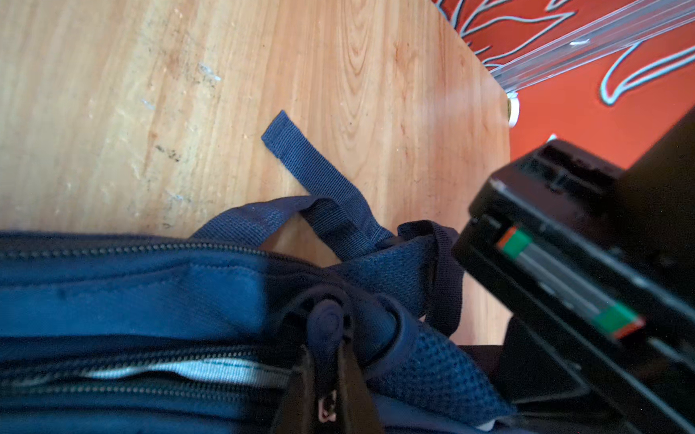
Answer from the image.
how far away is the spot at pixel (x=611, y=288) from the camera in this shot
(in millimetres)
65 mm

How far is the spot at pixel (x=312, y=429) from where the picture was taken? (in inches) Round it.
3 in

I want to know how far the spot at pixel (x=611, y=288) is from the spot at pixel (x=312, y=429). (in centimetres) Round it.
8 cm

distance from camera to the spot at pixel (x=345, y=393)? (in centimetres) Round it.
7 cm

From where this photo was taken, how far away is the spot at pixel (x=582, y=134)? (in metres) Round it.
0.41 m

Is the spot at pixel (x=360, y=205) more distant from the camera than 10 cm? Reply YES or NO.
YES

